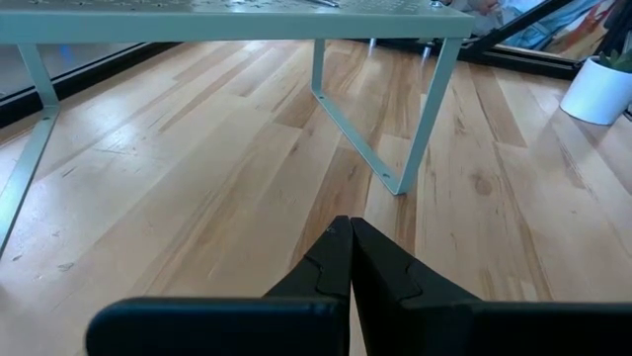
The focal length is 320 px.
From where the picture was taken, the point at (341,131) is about 37.5 cm away.
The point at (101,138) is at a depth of 31.6 cm.
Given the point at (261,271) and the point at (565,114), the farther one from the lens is the point at (565,114).
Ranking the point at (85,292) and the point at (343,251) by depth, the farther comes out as the point at (85,292).
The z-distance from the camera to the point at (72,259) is 21.1 cm.
